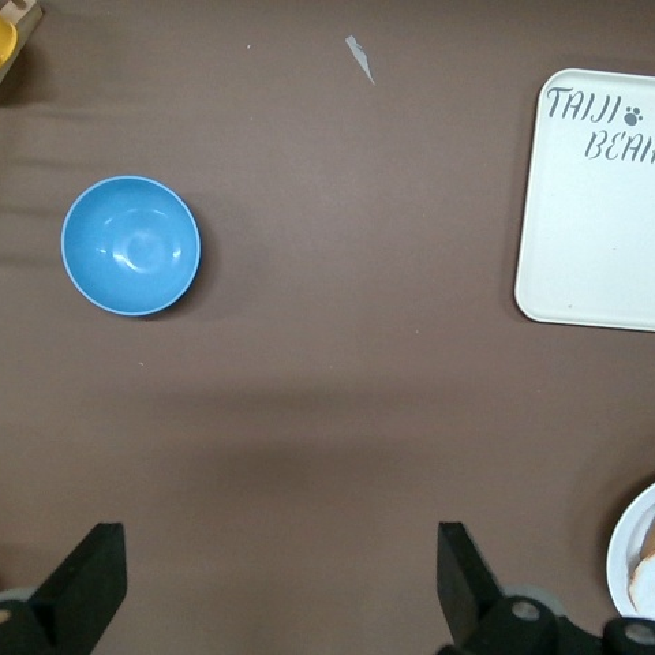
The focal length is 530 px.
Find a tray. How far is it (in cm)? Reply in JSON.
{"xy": [635, 232], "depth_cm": 56.7}
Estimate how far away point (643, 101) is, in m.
0.553
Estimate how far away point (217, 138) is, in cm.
55.1
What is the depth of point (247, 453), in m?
0.586
